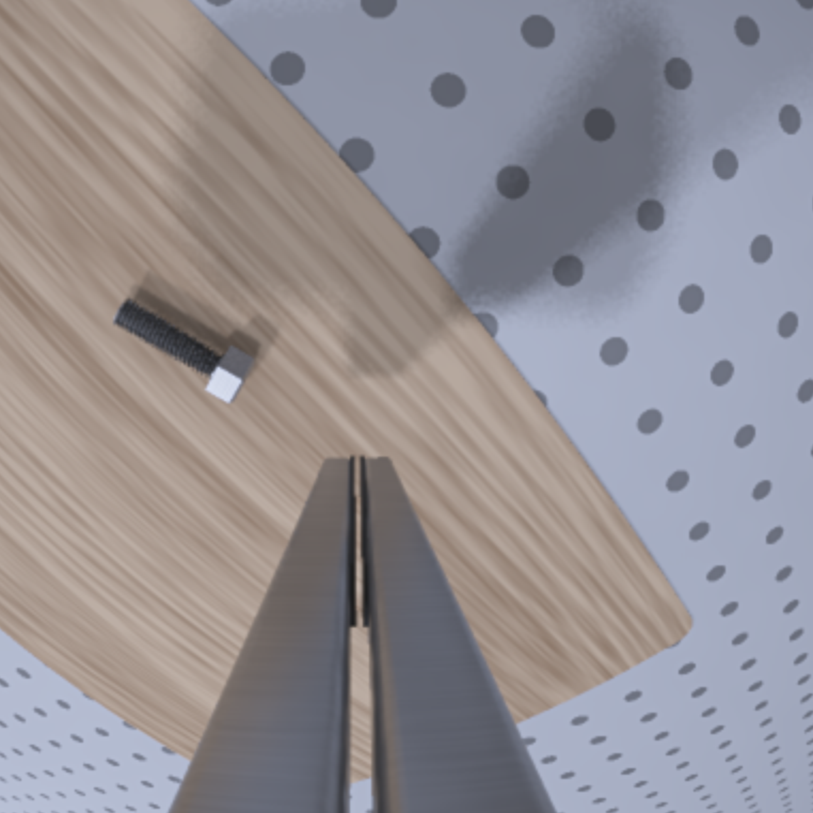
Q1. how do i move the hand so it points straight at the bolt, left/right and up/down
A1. That's 1.6in left and 0.7in up.

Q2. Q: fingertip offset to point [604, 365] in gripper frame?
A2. About 2.6in right, 0.5in up and 1.4in forward.

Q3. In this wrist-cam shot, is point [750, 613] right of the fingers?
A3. Yes

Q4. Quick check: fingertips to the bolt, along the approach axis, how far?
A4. The bolt: 1.3in.

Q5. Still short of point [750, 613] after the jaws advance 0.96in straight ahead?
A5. Yes

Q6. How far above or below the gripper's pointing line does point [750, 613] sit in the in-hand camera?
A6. You need 3.6in down.

